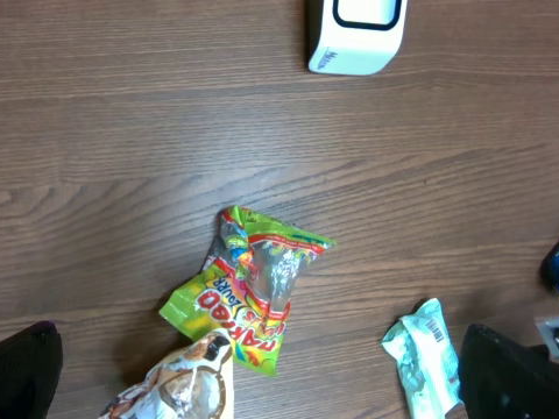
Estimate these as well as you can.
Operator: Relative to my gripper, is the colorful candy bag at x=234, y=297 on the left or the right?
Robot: left
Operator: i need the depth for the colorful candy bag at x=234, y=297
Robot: It's roughly 36.8 cm from the lens.
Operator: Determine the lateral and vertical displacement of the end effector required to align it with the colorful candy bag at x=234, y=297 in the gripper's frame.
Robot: Move 2.1 cm left and 16.5 cm down.
